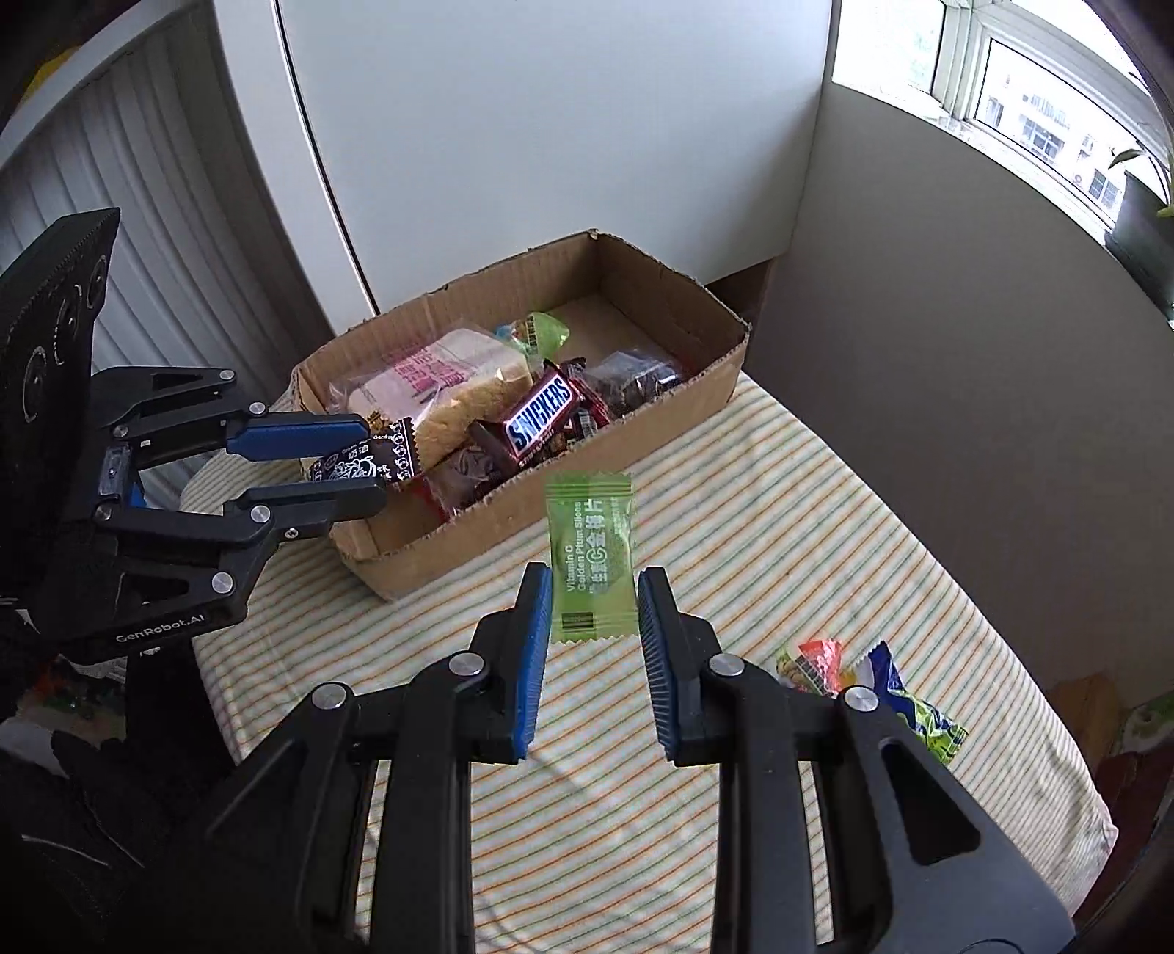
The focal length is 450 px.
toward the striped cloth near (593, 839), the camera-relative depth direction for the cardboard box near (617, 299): closer
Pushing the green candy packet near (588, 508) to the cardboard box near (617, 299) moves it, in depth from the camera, farther
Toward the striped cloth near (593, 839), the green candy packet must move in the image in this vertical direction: down.
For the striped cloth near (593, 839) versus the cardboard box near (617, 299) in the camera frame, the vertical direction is down.
